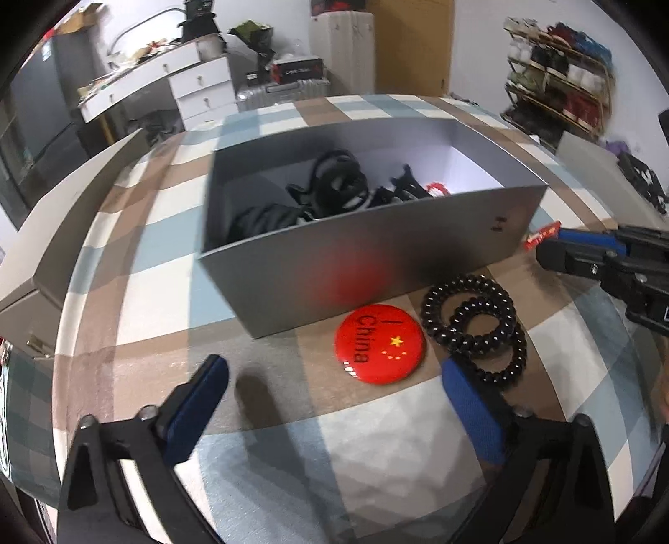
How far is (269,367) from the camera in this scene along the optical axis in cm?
12.0

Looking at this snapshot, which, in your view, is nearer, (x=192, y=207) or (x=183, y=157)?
(x=192, y=207)

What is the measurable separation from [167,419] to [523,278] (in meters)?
0.208

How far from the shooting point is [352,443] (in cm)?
9.8

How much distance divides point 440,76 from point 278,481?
258.3 cm

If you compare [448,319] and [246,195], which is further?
[246,195]

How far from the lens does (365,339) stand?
0.397 ft

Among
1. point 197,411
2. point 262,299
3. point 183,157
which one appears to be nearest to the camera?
point 197,411

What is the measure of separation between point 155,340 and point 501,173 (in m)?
0.251

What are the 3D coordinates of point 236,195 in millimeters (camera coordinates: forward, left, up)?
(151, 64, 59)

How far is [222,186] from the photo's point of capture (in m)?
0.140

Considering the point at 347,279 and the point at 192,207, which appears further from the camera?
the point at 192,207

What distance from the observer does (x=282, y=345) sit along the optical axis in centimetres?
12.7

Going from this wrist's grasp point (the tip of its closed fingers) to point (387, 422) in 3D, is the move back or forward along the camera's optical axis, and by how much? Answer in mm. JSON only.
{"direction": "back", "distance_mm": 28}

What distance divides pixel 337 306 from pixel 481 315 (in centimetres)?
8.3

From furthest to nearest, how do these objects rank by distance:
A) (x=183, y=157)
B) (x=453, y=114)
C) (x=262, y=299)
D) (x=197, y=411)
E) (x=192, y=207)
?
(x=453, y=114) > (x=183, y=157) > (x=192, y=207) > (x=262, y=299) > (x=197, y=411)

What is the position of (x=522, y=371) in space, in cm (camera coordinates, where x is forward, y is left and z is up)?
(10.9, -10.4, -4.7)

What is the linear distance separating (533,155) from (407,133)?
0.295 meters

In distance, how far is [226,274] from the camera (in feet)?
0.286

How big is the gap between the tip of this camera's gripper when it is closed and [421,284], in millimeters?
61

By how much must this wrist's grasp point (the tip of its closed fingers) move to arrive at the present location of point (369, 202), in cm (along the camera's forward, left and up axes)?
(3.9, -2.4, 9.2)

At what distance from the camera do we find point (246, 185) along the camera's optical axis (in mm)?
152

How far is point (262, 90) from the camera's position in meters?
0.936

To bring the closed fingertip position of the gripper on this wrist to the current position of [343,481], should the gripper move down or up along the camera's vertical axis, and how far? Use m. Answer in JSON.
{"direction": "down", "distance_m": 0.049}

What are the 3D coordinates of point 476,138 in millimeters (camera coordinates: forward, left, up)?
(146, -104, 109)

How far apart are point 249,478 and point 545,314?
0.636ft

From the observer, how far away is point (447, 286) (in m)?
0.136
